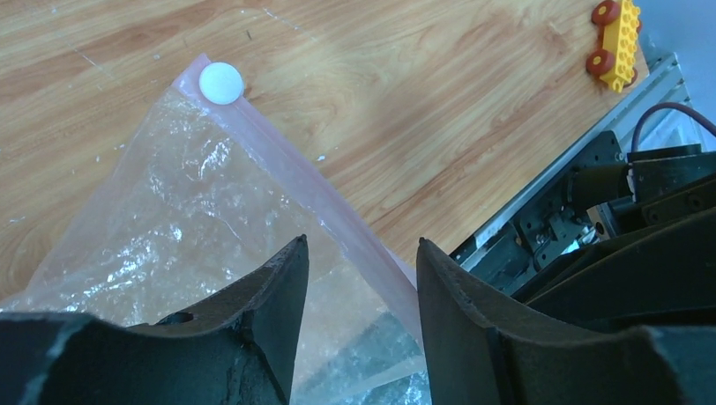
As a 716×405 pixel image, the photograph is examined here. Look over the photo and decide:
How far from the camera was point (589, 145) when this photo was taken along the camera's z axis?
0.440m

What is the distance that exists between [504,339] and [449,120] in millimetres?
318

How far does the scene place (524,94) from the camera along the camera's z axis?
1.314ft

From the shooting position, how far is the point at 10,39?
0.719ft

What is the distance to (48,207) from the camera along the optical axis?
0.225m

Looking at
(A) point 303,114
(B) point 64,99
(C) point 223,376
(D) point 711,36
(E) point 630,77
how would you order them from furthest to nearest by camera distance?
(D) point 711,36 → (E) point 630,77 → (A) point 303,114 → (B) point 64,99 → (C) point 223,376

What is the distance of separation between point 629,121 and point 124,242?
57.4 centimetres

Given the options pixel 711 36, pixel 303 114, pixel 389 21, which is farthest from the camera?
pixel 711 36

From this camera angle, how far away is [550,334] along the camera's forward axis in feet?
0.214

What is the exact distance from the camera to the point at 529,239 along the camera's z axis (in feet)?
1.285

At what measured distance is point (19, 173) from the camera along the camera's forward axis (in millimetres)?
220

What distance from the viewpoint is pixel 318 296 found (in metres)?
0.295

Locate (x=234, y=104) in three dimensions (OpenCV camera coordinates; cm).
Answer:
(-8.7, -7.0, 27.0)

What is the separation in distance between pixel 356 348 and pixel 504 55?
0.321 m

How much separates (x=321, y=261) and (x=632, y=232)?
8.22 inches

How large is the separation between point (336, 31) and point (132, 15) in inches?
5.62

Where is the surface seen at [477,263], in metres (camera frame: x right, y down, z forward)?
(0.116, 0.060, 0.369)

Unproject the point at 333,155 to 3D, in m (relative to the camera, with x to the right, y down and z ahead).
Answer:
(-0.019, -0.038, 0.304)

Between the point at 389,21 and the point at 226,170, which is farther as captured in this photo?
the point at 389,21

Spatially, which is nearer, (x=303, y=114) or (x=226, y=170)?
(x=226, y=170)

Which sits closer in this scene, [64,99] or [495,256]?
[64,99]

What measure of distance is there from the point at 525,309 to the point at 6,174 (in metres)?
0.274

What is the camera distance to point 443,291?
99 millimetres
